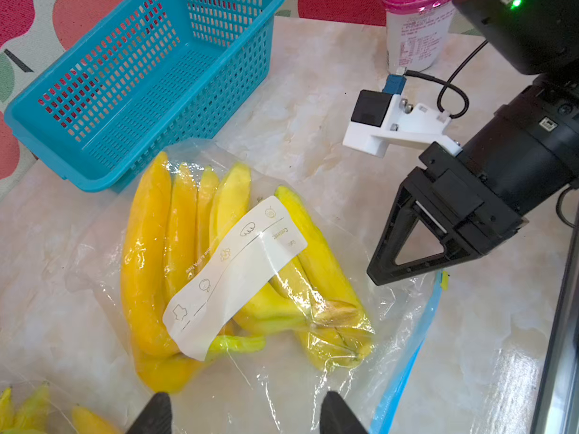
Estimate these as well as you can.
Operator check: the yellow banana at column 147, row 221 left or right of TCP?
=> Left
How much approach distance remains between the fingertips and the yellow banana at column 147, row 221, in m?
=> 0.195 metres
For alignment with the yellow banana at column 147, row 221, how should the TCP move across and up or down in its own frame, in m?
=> 0.090 metres to the left, 0.037 metres down
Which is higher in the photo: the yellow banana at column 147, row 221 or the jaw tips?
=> The yellow banana at column 147, row 221
